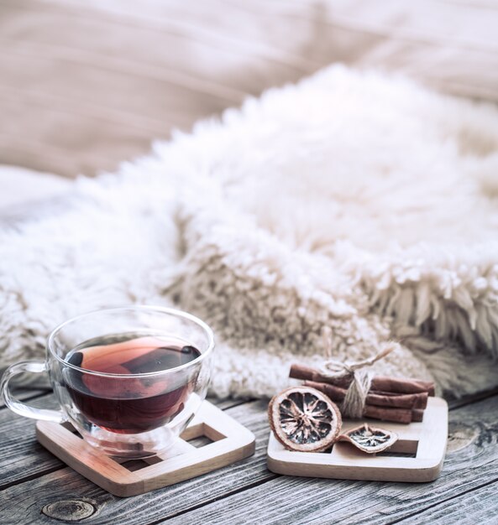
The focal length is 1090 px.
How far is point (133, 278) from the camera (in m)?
0.77
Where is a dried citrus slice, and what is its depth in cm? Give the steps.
Pixel: (304, 419)
Opposite edges: (269, 403), (338, 434)
Size in the image = sqrt((338 - 269)^2 + (434 - 403)^2) = 76 px
Actual size ≈ 4.3 cm
Distance = focal length * actual size / size in the image = 1090 * 4.3 / 76 = 61.7 cm
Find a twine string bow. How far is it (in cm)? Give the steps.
Pixel: (355, 374)
Opposite edges: (329, 328), (360, 417)
Size in the image = sqrt((360 - 329)^2 + (417 - 328)^2) = 94 px
Actual size ≈ 5.5 cm
Distance = focal length * actual size / size in the image = 1090 * 5.5 / 94 = 63.8 cm
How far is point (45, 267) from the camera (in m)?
0.77
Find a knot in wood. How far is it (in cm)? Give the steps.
Pixel: (69, 510)
Opposite edges: (41, 511), (96, 509)
Size in the image = sqrt((96 - 41)^2 + (511 - 509)^2) = 55 px
Actual size ≈ 2.8 cm
Distance = focal length * actual size / size in the image = 1090 * 2.8 / 55 = 55.5 cm
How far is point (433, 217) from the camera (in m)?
0.80
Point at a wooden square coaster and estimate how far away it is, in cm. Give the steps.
Pixel: (155, 466)
Opposite edges: (46, 448), (253, 446)
Size in the image = sqrt((253 - 46)^2 + (448 - 446)^2) = 207 px
Actual size ≈ 11.3 cm
Distance = focal length * actual size / size in the image = 1090 * 11.3 / 207 = 59.5 cm
